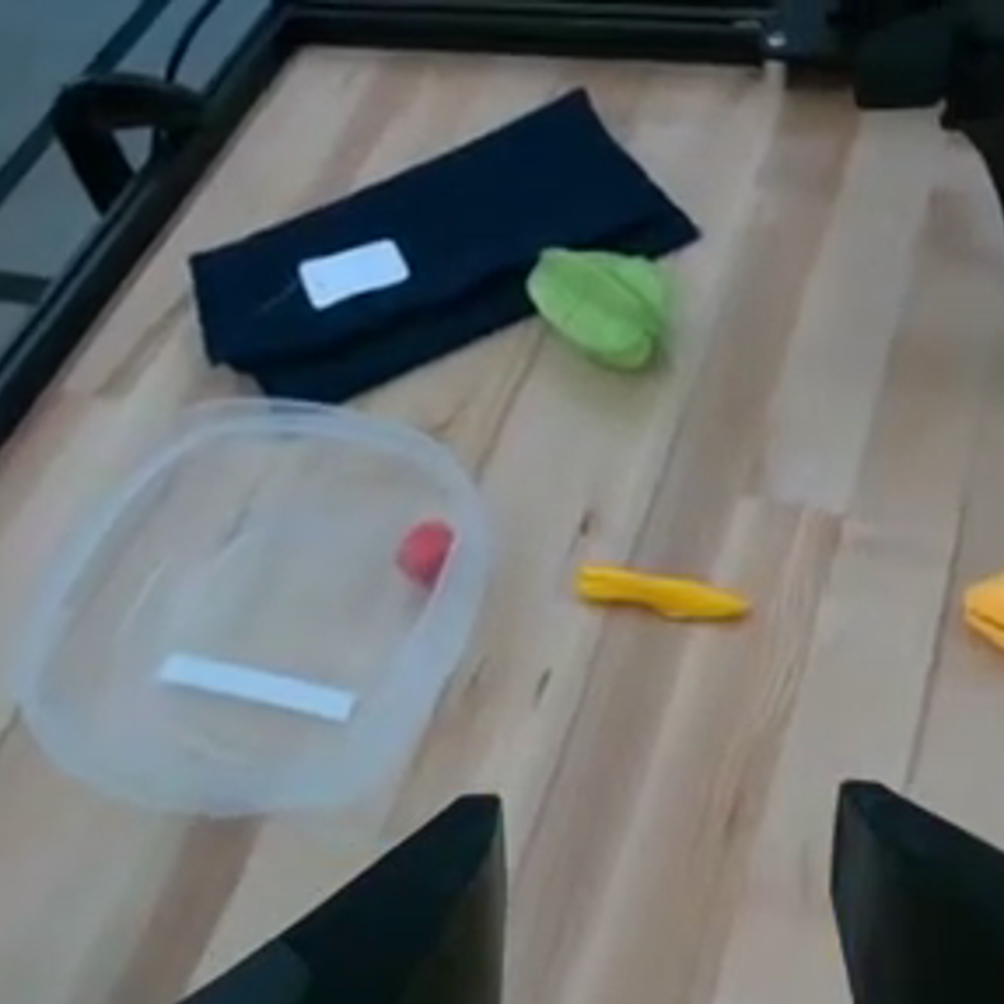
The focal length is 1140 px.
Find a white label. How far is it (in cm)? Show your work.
Location: (362, 267)
Endpoints: (307, 288), (399, 256)
Size in the image = √((399 − 307)² + (288 − 256)²) = 97 px
True size ≈ 4.9 cm
Distance = focal length × true size / size in the image = 1140 × 4.9 / 97 = 57.6 cm
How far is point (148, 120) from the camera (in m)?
0.656
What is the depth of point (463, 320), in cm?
54.9
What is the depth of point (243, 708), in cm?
44.9
